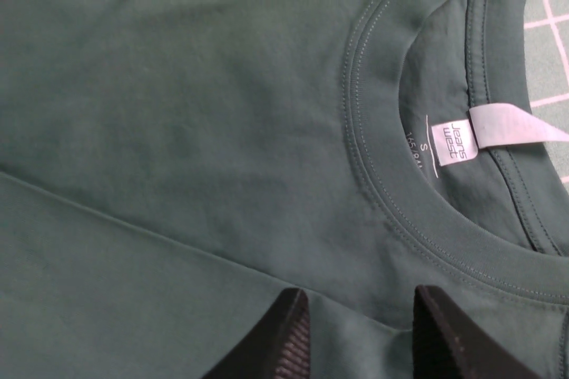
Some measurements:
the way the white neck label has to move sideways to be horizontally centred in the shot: left.
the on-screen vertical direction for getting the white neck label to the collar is down
